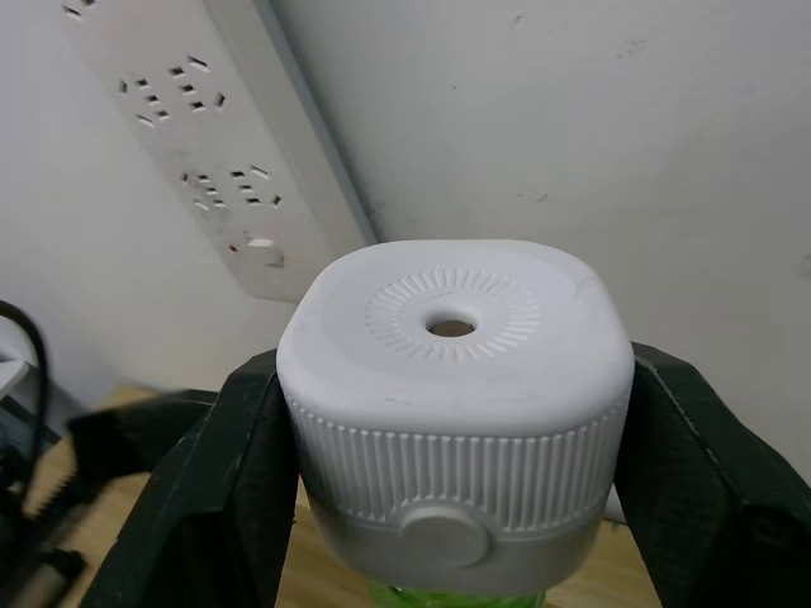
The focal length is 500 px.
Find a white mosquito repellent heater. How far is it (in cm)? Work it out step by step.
Location: (458, 373)
Opposite edges: (292, 418), (624, 418)
Size in the image = 624 − 292 = 332 px
Physical size ≈ 4.9 cm
Distance from the camera = focal length × physical size / size in the image = 500 × 4.9 / 332 = 7.4 cm
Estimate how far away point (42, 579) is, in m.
0.153
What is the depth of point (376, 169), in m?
0.202
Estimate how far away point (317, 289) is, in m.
0.095
